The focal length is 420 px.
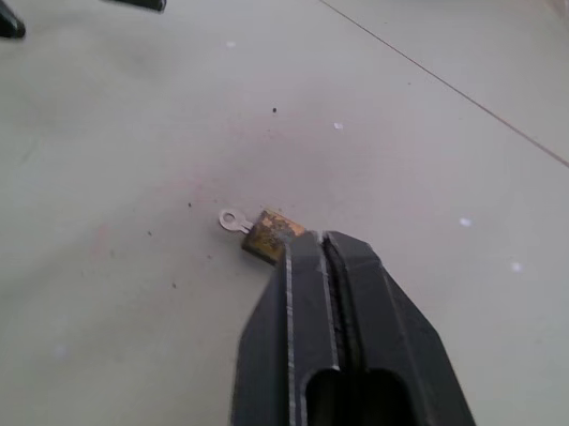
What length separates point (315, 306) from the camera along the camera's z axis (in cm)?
6.5

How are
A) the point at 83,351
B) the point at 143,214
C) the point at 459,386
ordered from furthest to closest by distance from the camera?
the point at 143,214 → the point at 83,351 → the point at 459,386

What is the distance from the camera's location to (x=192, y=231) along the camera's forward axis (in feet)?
0.68

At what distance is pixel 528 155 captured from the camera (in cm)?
27.8

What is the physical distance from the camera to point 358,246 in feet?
0.26

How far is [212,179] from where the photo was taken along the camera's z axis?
0.739ft

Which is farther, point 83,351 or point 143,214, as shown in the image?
point 143,214

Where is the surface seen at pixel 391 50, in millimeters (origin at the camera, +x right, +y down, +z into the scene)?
(78, -118, 313)

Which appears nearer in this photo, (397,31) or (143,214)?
(143,214)

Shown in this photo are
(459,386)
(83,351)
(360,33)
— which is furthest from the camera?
(360,33)

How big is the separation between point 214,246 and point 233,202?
0.091ft

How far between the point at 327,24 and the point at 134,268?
232 mm

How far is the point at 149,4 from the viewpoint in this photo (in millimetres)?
207

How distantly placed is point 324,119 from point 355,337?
0.22 m

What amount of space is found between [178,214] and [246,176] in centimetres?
4.4

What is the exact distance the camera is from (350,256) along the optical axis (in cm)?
7.6

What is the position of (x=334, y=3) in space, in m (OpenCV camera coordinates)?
(0.039, -0.163, 0.333)

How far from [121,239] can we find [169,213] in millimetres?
26

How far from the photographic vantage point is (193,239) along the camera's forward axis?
20.3 centimetres

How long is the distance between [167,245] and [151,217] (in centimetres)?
1.7

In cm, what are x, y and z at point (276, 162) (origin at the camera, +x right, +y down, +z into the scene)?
(-0.4, -2.9, 24.0)

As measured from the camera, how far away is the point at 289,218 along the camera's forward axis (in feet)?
0.72
